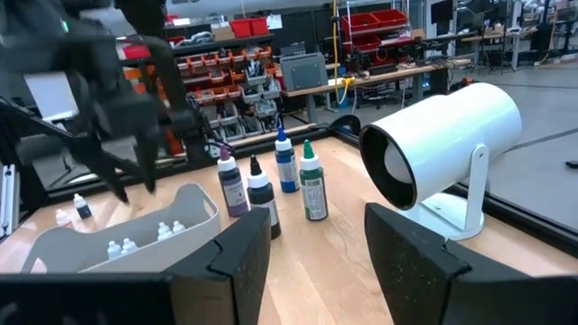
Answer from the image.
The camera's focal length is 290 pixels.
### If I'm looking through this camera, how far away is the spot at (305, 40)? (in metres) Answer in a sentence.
In camera coordinates, the spot at (305, 40) has a depth of 3.362 m.

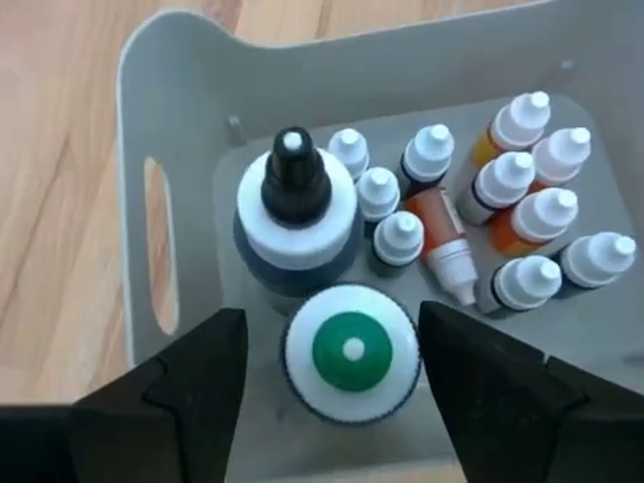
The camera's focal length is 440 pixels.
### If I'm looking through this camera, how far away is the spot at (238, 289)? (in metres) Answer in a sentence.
In camera coordinates, the spot at (238, 289) has a depth of 0.185 m.

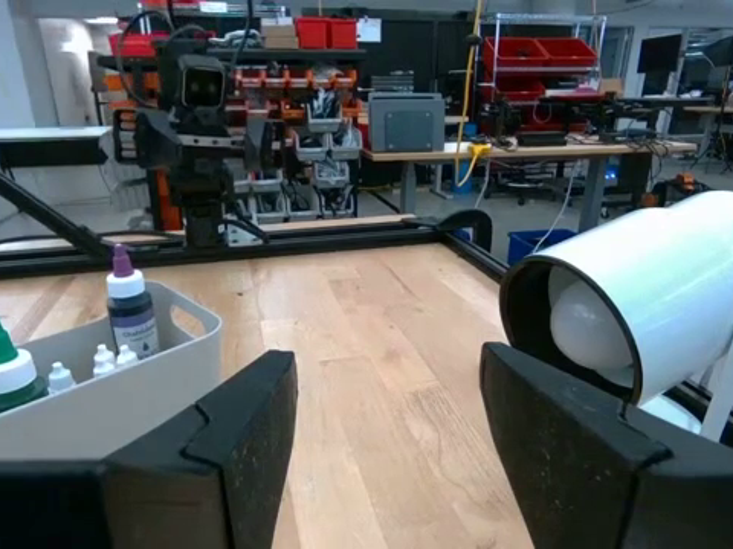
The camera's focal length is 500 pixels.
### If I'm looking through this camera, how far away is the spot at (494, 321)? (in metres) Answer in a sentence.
In camera coordinates, the spot at (494, 321) has a depth of 0.532 m.

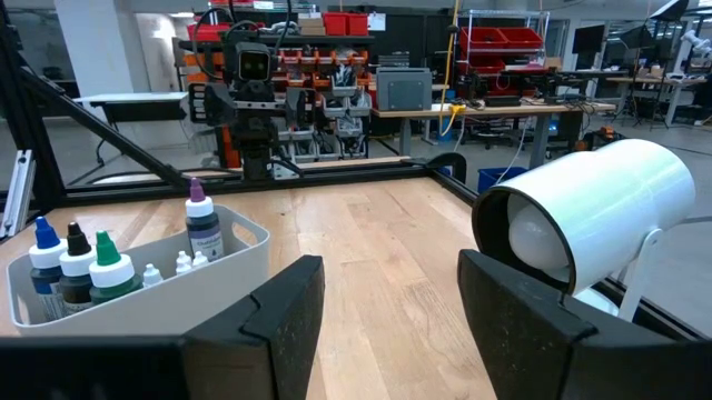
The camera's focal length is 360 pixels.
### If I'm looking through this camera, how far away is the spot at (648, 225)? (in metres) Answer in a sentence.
In camera coordinates, the spot at (648, 225) has a depth of 0.267 m.

